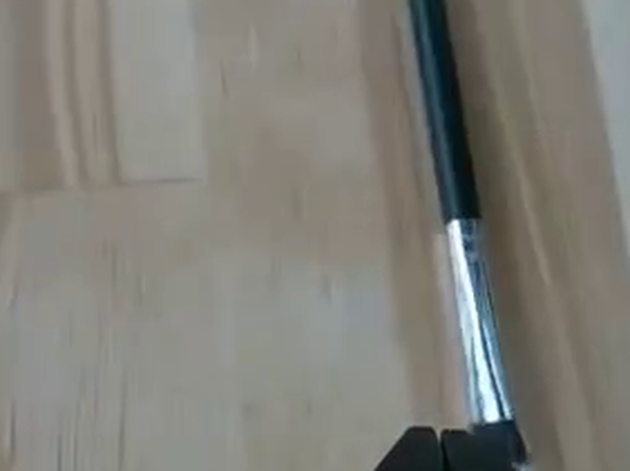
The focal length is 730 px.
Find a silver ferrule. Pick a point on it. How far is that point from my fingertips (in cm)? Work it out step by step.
Where the fingertips would meet: at (449, 470), depth ≈ 11.0 cm
Silver ferrule: at (490, 405), depth ≈ 15.0 cm
Forward = object depth − fingertip depth = 15.0 − 11.0 = 4.0 cm
Right of the fingertips ≈ 1.2 cm
Down from the fingertips ≈ -0.6 cm
Total distance = √(forward² + right² + down²) = √(4.0² + 1.2² + (-0.6)²) = 4.2 cm
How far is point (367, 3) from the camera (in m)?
0.157
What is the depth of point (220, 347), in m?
0.143
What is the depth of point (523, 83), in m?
0.161
